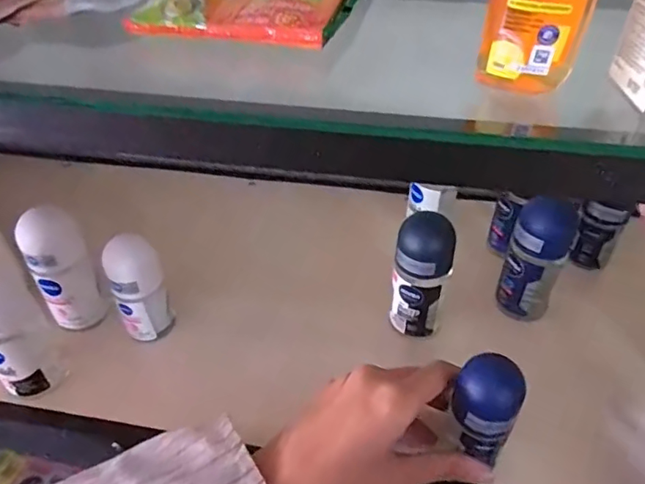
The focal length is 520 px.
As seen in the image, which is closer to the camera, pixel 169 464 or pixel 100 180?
pixel 169 464

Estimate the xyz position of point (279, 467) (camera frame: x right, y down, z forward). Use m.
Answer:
(-0.022, 0.117, 0.274)

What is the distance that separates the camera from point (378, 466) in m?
0.272

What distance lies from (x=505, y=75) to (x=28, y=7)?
0.244m

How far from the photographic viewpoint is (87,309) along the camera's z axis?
0.392 meters

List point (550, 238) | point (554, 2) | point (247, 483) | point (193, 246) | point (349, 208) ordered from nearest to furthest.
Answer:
1. point (554, 2)
2. point (247, 483)
3. point (550, 238)
4. point (193, 246)
5. point (349, 208)

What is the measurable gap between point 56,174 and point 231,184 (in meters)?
0.191

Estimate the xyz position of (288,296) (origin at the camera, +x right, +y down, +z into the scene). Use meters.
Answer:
(-0.047, 0.075, 0.720)

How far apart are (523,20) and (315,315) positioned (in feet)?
1.905

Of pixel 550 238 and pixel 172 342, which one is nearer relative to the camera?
pixel 550 238

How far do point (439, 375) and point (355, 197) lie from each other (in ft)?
1.414

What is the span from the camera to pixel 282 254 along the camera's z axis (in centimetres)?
70.2

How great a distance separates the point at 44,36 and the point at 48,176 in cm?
33.1

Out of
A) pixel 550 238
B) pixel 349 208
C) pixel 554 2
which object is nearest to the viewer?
pixel 554 2

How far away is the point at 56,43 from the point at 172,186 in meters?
0.306

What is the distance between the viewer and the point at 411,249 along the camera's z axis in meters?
0.346

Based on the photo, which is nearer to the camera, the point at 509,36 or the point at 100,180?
the point at 509,36

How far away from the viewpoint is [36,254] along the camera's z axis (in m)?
0.350

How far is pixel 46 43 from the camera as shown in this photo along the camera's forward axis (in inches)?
11.09

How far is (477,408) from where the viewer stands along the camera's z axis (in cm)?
28.1

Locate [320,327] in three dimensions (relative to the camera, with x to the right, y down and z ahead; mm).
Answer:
(-3, 120, 740)

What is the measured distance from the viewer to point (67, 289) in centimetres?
37.0

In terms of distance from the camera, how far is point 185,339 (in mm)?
672
